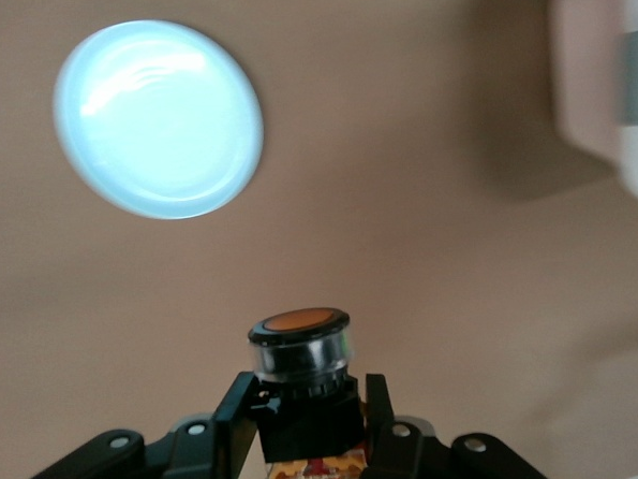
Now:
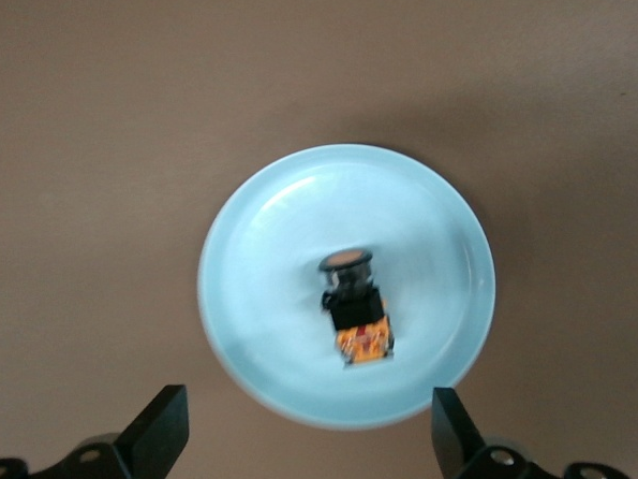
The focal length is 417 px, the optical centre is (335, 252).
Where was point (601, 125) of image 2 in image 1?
[312, 11]
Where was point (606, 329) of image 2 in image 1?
[333, 150]
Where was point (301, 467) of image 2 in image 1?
[153, 255]
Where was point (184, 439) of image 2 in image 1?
on the gripper
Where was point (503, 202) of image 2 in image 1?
[257, 65]
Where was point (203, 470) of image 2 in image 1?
[85, 263]
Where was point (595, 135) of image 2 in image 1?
[310, 19]
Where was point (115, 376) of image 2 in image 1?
[7, 198]
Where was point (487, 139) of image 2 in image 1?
[240, 20]
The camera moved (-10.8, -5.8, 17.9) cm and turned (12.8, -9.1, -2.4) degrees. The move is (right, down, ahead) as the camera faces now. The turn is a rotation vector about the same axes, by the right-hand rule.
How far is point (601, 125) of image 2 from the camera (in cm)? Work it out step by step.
Same point in image 1: (312, 11)
Lens distortion: small
Corrected for the turn = (312, 11) rotated by (-12.8, 9.1, 2.4) degrees = (385, 123)
Parallax in x = 385 - 601 = -216 px
Pixels from centre = 385 - 335 = 50 px
Depth = (focal length · move right - pixels from centre · move ahead) / parallax = (417 · (-10.8) - 50 · 17.9) / (-216) = (-4503.6 - 895) / (-216) = -5398.6 / (-216) = 25.0 cm
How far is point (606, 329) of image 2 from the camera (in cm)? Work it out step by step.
Same point in image 1: (333, 150)
Lens distortion: small
Corrected for the turn = (333, 150) rotated by (-12.8, 9.1, 2.4) degrees = (401, 246)
Parallax in x = 401 - 606 = -205 px
Pixels from centre = 401 - 335 = 66 px
Depth = (focal length · move right - pixels from centre · move ahead) / parallax = (417 · (-10.8) - 66 · 17.9) / (-205) = (-4503.6 - 1181.4) / (-205) = -5685 / (-205) = 27.7 cm
